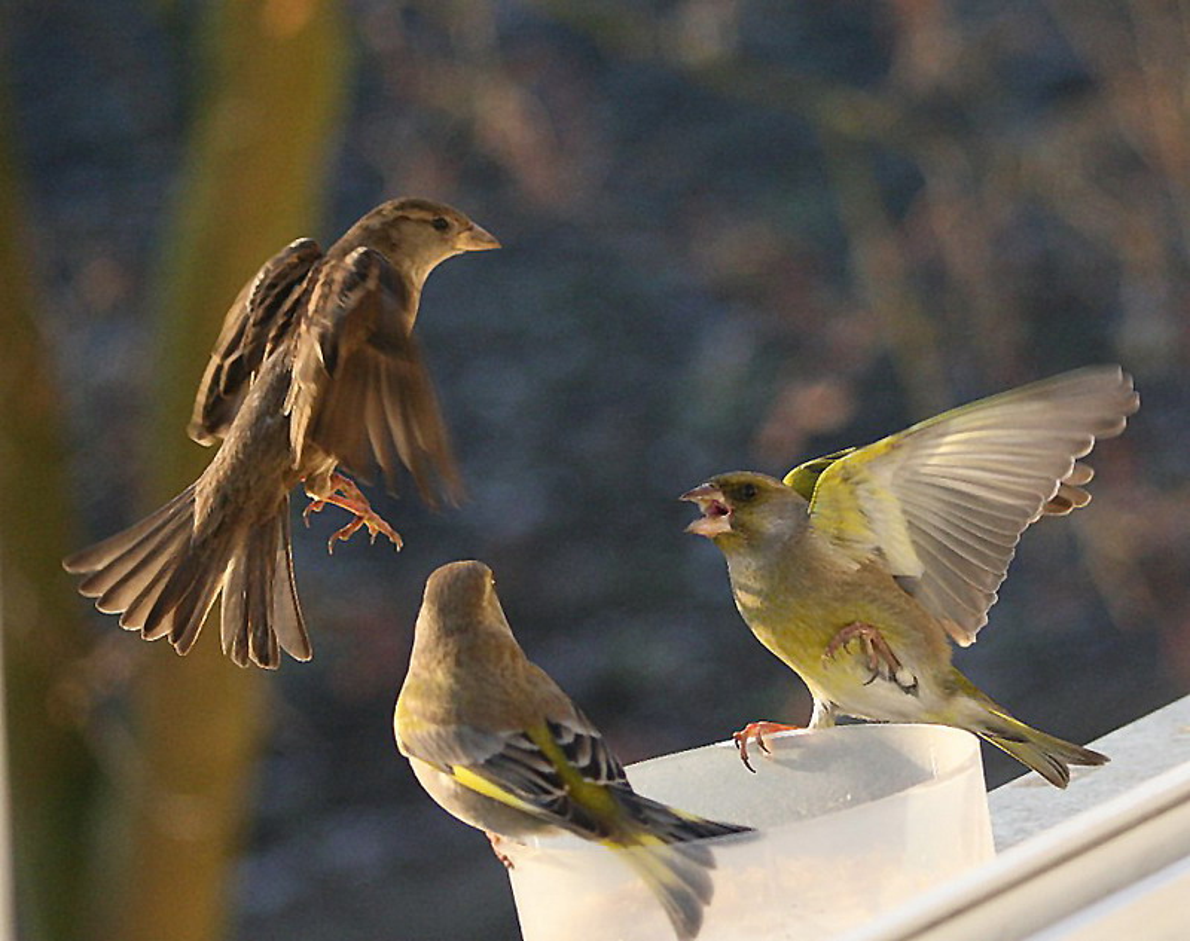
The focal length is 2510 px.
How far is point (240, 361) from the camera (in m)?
0.668
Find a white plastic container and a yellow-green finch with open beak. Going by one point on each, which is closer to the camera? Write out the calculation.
White plastic container: at (801, 846), depth ≈ 63.6 cm
Yellow-green finch with open beak: at (911, 553), depth ≈ 73.7 cm
Compare the depths: 63.6 < 73.7
Closer: white plastic container
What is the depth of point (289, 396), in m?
0.638
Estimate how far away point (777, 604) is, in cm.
73.0
